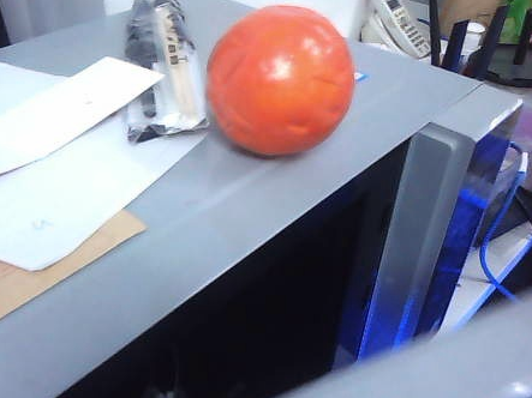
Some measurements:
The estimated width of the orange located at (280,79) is 74 mm.
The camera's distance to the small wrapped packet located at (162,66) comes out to 362 mm.
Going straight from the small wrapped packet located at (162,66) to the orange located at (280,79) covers 132 mm.
